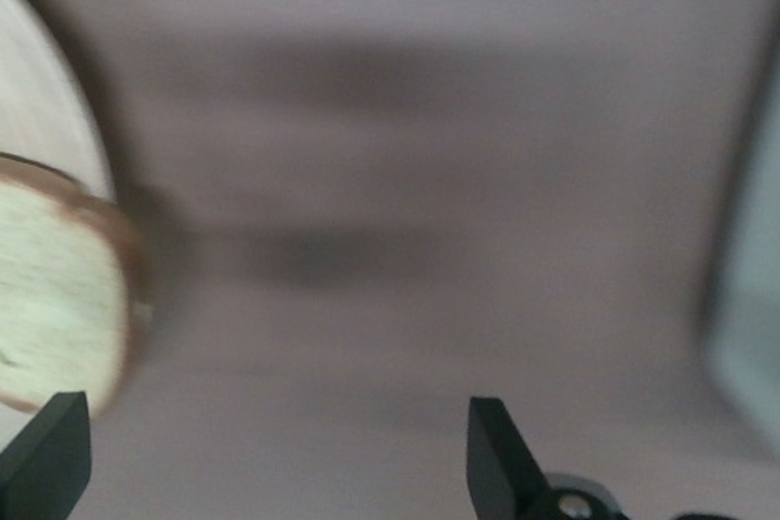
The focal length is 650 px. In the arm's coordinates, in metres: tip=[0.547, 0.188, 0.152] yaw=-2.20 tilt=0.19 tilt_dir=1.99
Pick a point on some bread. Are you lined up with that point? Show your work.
Bread: pixel (10, 267)
Where the gripper would land: (332, 211)
Error right in the picture ≈ -0.139 m
Error up in the picture ≈ -0.012 m
Picture right, in the arm's axes = (cos(yaw), sin(yaw)) = (cos(-2.20), sin(-2.20)) = (-0.589, -0.808)
Picture up, in the arm's axes = (-sin(yaw), cos(yaw)) = (0.808, -0.589)
Move = error right * picture right + error up * picture up = -0.139 * (-0.589, -0.808) + (-0.012) * (0.808, -0.589) = (0.072, 0.119) m
Target = tip + move = (0.547, 0.188) + (0.072, 0.119) = (0.619, 0.307) m
Distance to move = sqrt(0.072^2 + 0.119^2) = 0.139 m
Lined up (within 0.02 m)? 0.139 >= 0.02, so no
